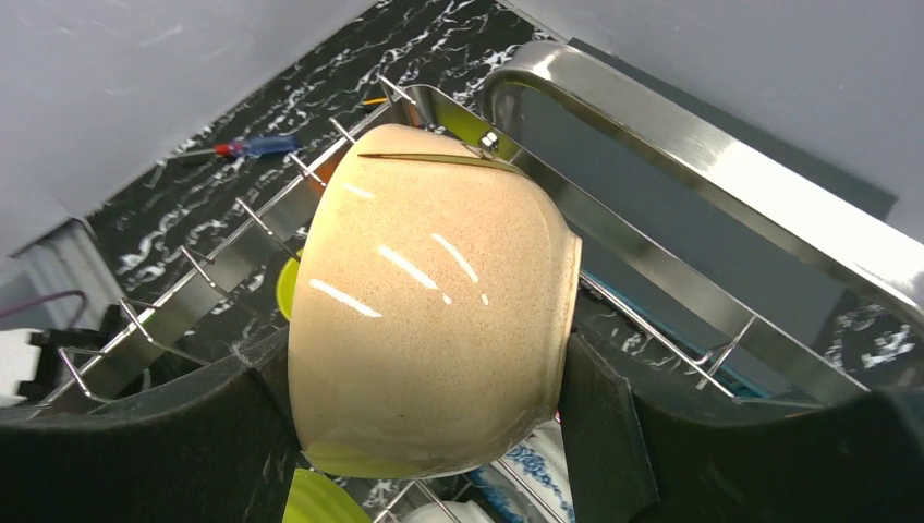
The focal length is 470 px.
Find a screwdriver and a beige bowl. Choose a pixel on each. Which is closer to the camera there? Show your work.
Screwdriver: at (260, 146), depth ≈ 69.4 cm
Beige bowl: at (437, 282), depth ≈ 11.0 cm
Comparison: 11.0 < 69.4
Closer to the camera: beige bowl
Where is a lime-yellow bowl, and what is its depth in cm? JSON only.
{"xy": [280, 296], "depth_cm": 56.6}
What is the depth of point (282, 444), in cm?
10.9
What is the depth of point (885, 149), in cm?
50.4
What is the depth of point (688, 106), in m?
0.604
